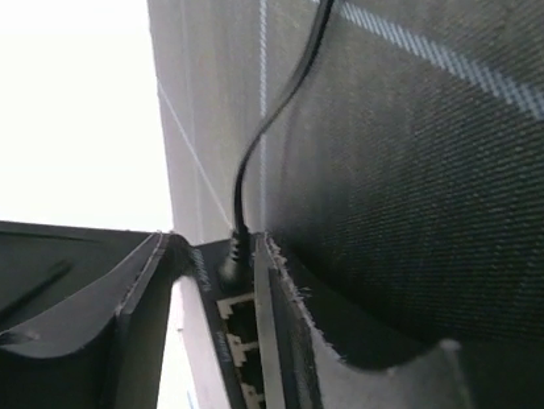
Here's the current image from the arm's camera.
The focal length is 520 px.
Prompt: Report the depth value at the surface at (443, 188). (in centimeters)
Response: Roughly 7.7 centimeters.

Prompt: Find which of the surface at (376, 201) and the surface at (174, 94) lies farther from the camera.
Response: The surface at (174, 94).

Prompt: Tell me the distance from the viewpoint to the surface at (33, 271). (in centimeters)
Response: Roughly 15.3 centimeters.

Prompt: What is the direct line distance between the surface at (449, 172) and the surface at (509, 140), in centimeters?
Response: Roughly 1.2 centimeters.

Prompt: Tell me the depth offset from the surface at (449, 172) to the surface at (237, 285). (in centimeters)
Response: Roughly 8.5 centimeters.

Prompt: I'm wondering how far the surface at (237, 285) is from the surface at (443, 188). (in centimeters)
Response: Roughly 9.4 centimeters.

